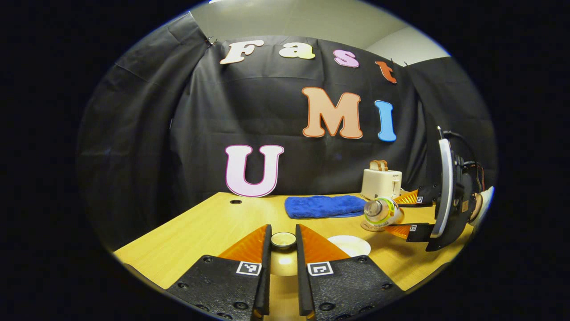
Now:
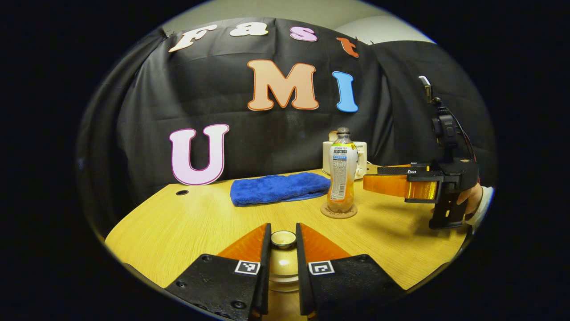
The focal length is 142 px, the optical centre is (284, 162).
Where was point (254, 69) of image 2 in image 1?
[308, 97]
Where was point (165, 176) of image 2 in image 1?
[219, 185]
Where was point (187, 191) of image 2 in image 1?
[240, 201]
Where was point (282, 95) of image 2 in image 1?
[332, 124]
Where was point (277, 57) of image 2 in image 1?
[327, 85]
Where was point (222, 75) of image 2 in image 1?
[279, 99]
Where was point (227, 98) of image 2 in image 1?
[284, 122]
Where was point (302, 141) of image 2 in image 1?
[346, 167]
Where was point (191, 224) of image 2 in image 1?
[253, 230]
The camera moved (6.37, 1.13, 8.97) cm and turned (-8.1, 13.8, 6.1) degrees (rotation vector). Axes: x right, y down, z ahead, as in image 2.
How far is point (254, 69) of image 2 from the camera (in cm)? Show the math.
In image 1: (308, 97)
Lens distortion: too large to triangulate
Estimated depth ≈ 54.5 cm
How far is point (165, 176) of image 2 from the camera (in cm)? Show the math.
In image 1: (219, 185)
Lens distortion: too large to triangulate
Estimated depth ≈ 49.0 cm
